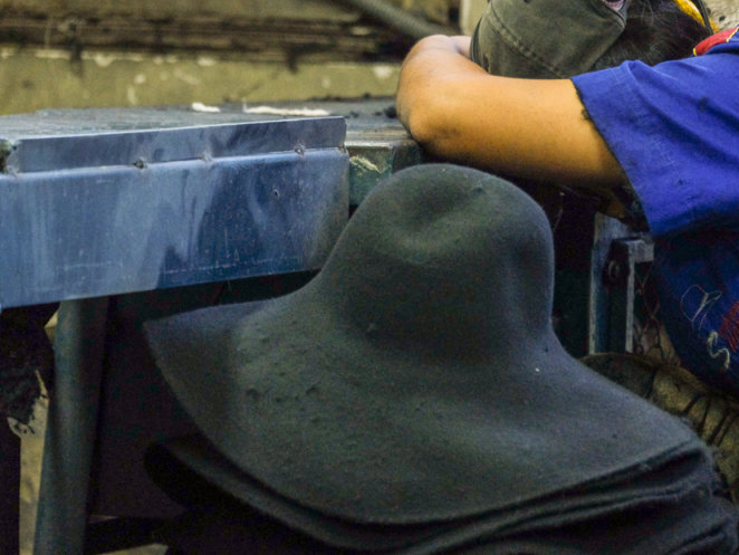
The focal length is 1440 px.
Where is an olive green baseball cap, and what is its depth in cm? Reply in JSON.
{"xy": [547, 17], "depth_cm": 142.3}
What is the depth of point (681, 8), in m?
1.49
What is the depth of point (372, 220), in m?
1.15
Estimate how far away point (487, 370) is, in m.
1.13
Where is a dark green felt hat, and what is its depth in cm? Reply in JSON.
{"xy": [415, 370], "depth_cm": 113.1}
